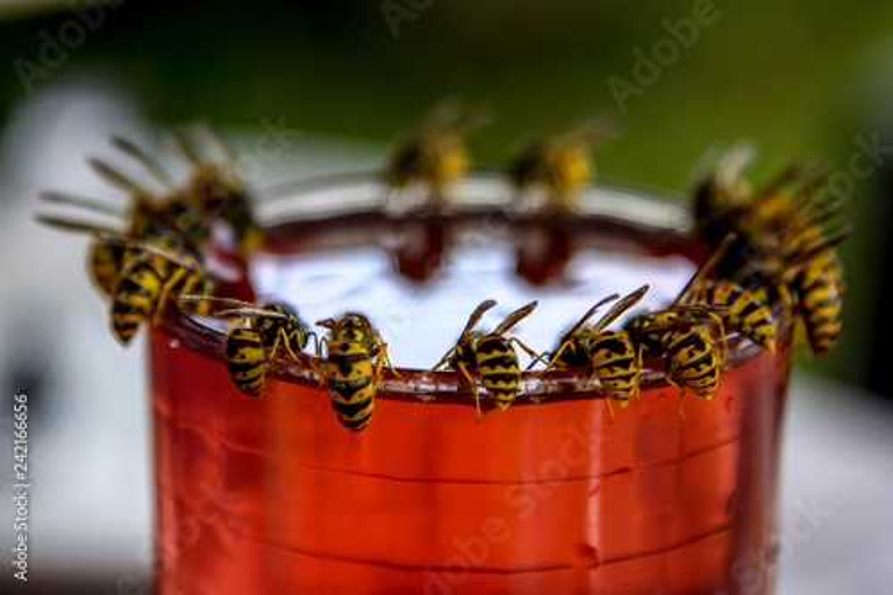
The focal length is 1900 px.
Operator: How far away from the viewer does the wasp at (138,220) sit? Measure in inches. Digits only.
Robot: 7.1
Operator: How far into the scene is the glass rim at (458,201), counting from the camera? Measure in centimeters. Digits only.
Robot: 20.6
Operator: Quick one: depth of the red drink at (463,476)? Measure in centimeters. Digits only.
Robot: 14.5
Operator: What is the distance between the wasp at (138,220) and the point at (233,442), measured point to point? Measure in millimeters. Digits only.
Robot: 36
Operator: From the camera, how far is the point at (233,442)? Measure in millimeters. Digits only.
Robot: 151
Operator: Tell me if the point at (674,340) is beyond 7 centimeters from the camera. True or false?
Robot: True
